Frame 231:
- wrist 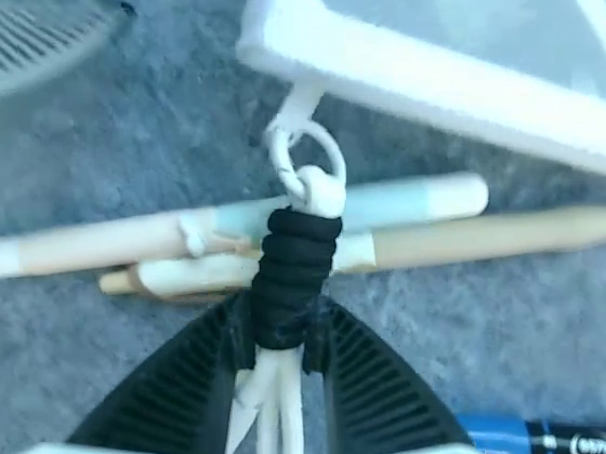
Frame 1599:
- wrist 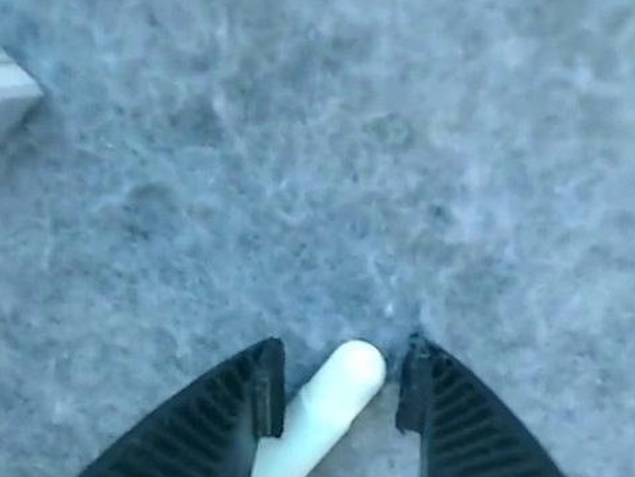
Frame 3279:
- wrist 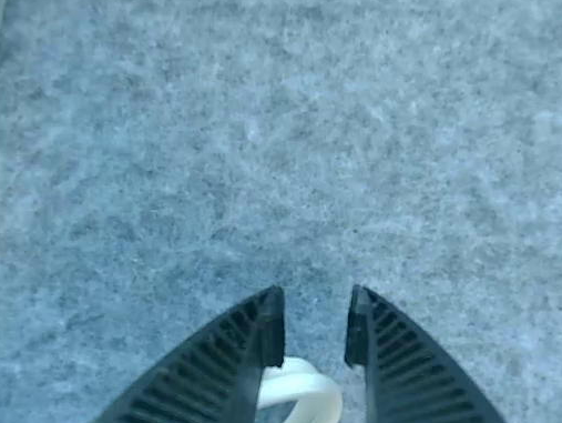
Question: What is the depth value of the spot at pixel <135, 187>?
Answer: 14.3 centimeters

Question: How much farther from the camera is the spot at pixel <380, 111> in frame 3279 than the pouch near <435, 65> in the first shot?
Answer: 4.4 centimeters

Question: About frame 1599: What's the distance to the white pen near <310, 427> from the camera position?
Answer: 11.7 centimeters

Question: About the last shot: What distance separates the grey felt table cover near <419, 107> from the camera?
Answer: 13.6 centimeters

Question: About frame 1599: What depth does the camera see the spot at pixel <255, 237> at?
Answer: 11.2 centimeters

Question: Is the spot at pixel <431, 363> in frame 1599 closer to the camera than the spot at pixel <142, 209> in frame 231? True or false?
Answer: true

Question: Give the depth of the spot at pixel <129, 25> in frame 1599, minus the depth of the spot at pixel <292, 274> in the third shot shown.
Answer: -3.1 centimeters

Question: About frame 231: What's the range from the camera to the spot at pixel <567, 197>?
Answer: 12.6 centimeters

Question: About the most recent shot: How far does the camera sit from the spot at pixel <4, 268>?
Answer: 14.5 centimeters

